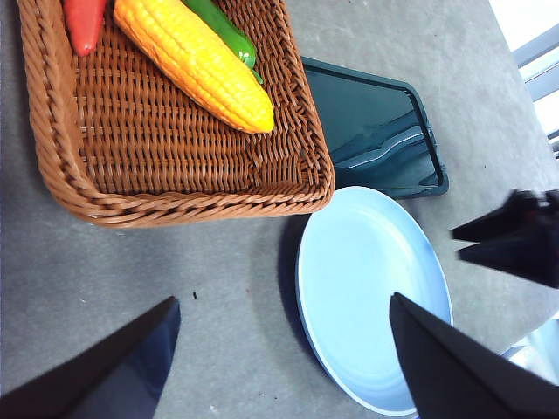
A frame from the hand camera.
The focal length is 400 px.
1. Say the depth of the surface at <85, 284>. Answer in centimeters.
23.8 cm
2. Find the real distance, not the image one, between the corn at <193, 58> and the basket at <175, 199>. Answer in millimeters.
115 mm
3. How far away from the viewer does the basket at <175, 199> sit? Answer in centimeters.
22.0 cm
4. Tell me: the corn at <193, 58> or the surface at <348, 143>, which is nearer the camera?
the corn at <193, 58>
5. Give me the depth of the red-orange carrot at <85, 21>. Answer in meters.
0.259 m
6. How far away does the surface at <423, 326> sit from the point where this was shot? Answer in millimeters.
97 mm
